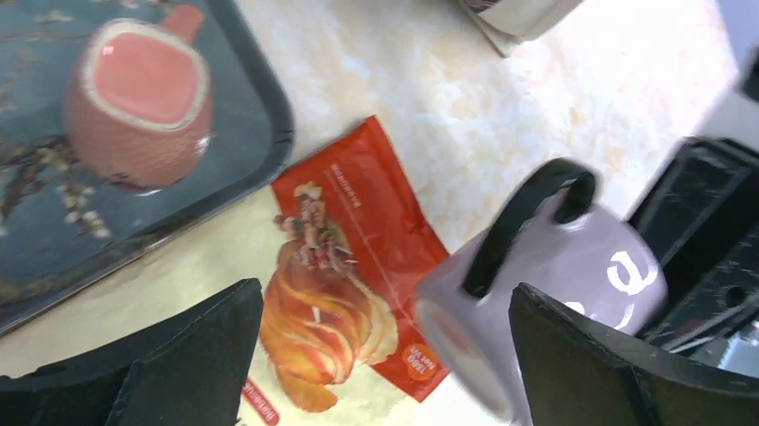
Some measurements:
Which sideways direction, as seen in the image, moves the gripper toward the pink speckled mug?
left
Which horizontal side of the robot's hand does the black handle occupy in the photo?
right
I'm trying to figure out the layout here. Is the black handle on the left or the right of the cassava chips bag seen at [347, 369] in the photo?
right
